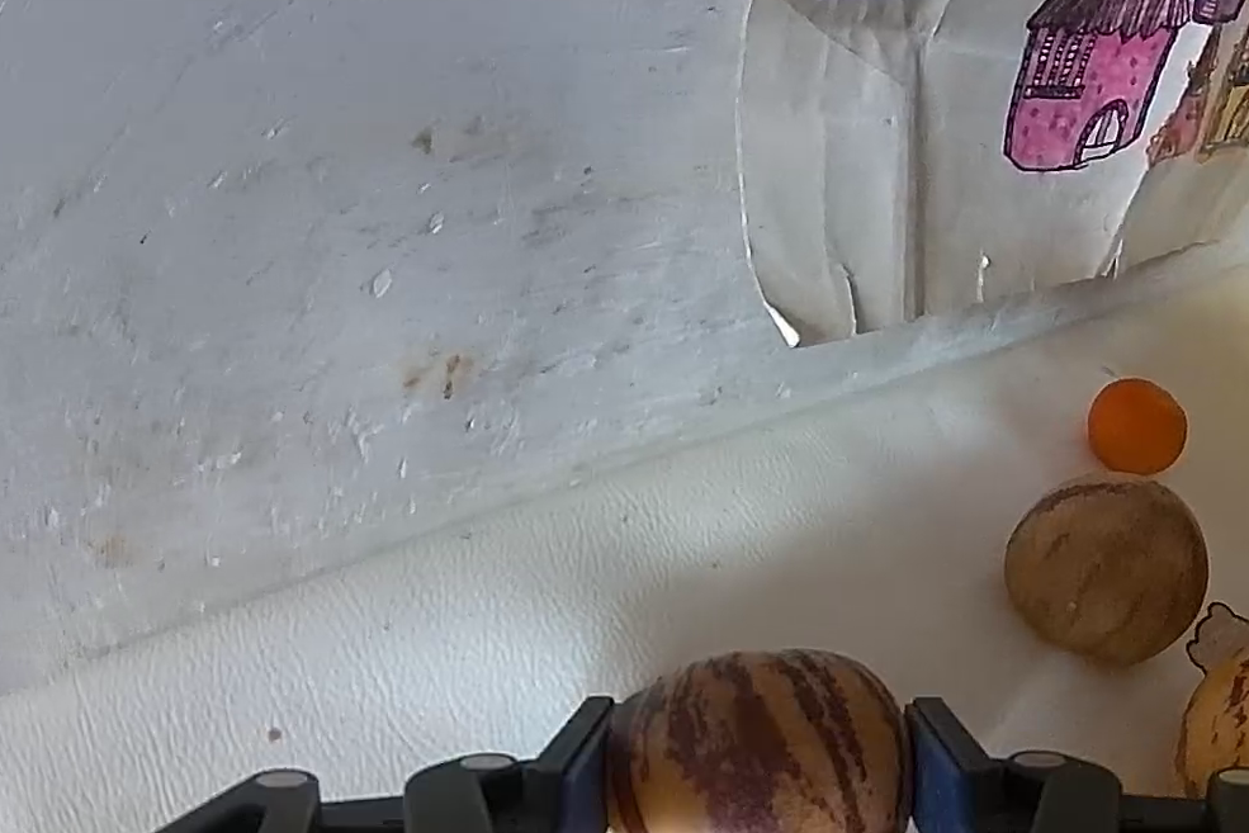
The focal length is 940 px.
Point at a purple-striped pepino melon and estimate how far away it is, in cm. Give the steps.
Location: (755, 758)
Endpoints: (610, 797), (908, 789)
Size in pixels = sqrt((908 - 610)**2 + (797 - 789)**2) = 298 px
Physical size ~ 4.3 cm
Depth = focal length * physical size / size in pixels = 940 * 4.3 / 298 = 13.6 cm
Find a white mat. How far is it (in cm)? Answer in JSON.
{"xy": [450, 657], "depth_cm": 17.1}
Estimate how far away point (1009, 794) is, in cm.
10.8
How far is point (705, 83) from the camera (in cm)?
16.9
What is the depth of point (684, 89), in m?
0.17
